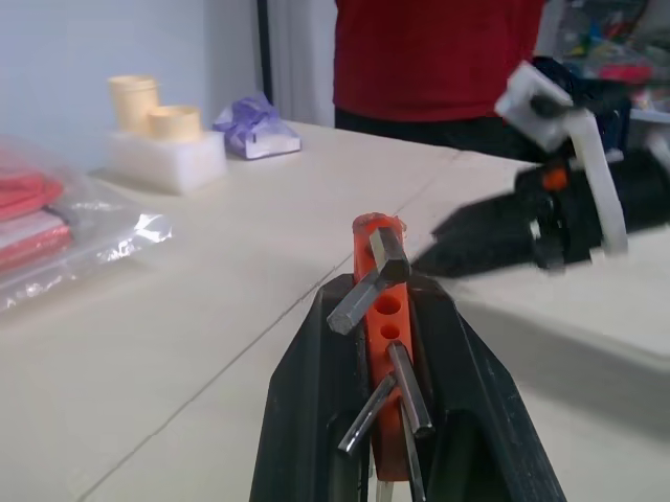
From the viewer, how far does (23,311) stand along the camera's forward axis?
276 millimetres

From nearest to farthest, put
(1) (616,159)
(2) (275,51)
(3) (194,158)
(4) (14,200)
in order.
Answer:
(1) (616,159) → (4) (14,200) → (3) (194,158) → (2) (275,51)

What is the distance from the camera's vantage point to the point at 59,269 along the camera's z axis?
279 millimetres

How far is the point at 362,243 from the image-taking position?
0.078 m

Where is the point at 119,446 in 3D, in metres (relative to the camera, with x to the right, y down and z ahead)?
(-0.104, 0.092, 0.195)

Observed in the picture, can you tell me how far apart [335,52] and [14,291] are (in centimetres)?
72.1

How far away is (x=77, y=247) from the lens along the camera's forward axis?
0.294 m

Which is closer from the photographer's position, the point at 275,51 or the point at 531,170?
the point at 531,170

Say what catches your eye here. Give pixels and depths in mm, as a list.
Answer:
- holder (379, 314): 70 mm

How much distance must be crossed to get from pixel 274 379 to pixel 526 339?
24.0 centimetres

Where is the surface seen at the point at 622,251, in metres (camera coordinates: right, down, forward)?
(0.140, -0.001, 0.200)

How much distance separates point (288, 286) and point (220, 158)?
9.56 inches

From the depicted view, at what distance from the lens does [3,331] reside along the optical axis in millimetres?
260

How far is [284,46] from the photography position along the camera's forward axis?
3.143ft

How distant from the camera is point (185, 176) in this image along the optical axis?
45.0cm

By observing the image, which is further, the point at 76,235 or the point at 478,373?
the point at 76,235

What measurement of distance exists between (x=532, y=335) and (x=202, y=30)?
2.787 feet

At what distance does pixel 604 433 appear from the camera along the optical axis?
0.675ft
